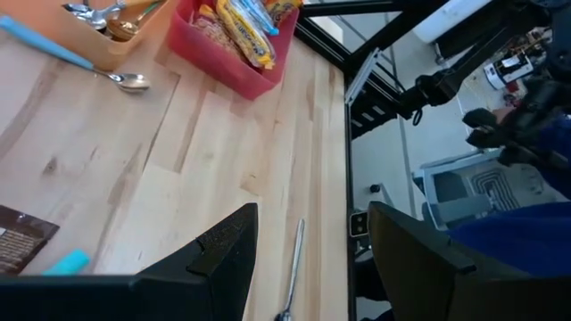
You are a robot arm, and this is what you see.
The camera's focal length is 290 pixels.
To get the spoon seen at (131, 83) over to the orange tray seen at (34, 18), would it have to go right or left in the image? left
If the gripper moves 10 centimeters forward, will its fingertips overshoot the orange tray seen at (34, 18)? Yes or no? no
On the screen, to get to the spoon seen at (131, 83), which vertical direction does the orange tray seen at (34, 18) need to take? down
